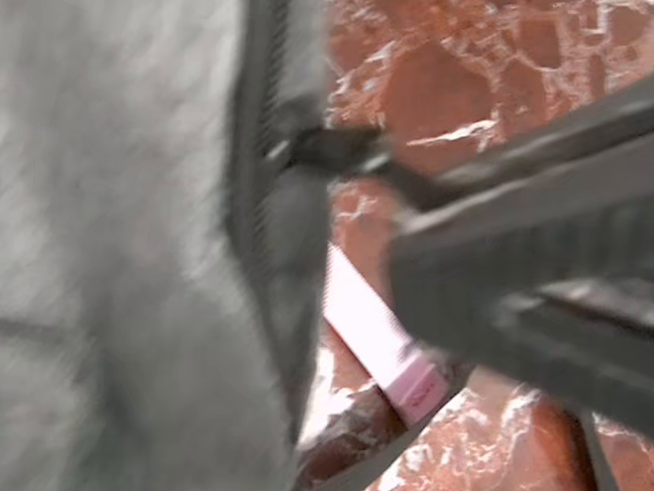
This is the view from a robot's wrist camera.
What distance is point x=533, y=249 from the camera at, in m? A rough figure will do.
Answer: Maybe 0.08 m.
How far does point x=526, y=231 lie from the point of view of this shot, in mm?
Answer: Roughly 81 mm.
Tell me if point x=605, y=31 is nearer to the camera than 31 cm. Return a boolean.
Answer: false
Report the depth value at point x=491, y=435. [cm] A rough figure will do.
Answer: Close to 31 cm.
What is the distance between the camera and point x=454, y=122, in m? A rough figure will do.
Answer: Point x=454, y=122 sits about 0.35 m away.
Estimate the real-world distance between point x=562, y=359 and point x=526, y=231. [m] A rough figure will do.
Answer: ~0.02 m
